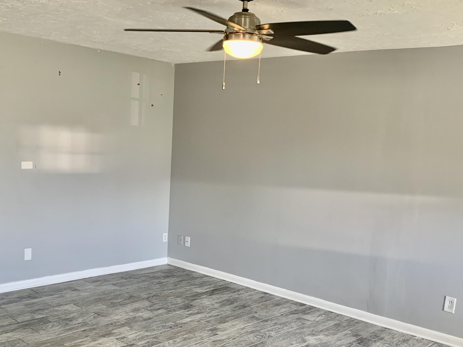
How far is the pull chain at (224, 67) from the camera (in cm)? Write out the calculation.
Edge pixels: (224, 50), (223, 89)
True span ≈ 22.5 cm
Span in pixels = √((224 − 223)² + (89 − 50)²) = 39 px
Focal length ≈ 540 px
Distance = focal length × true span ÷ span in pixels = 540 × 22.5 ÷ 39 = 311.5 cm
